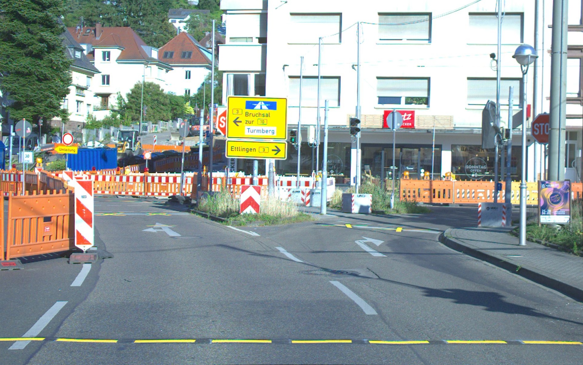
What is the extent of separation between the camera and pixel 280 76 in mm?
49782

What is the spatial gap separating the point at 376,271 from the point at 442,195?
89.3ft

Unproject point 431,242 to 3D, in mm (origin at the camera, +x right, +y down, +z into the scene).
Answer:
(2958, 1314, 21675)

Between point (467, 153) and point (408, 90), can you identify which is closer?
point (408, 90)

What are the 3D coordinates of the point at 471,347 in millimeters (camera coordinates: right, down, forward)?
(1556, 1439, 8928)

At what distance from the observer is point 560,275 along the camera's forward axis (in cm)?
1438

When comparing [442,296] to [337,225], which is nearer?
[442,296]

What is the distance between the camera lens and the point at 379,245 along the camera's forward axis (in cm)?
2046

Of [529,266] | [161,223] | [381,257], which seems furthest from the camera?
[161,223]

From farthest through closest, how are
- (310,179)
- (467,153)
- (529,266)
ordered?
(467,153) → (310,179) → (529,266)

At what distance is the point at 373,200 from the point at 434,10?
1821 cm

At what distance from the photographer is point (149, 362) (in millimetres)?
8164

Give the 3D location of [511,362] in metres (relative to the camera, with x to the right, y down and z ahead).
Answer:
(1.76, 1.45, 8.29)

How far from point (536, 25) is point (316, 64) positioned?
10.3 meters

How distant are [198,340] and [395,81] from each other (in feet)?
133

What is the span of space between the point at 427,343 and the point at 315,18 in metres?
41.5

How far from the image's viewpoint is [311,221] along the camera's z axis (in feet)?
92.6

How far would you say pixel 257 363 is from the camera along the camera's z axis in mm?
8111

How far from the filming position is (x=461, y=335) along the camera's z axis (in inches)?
373

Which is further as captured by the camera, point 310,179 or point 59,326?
point 310,179

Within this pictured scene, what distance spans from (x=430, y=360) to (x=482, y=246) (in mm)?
11489

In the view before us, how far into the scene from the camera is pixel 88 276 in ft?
46.2

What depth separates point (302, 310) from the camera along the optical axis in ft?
36.3
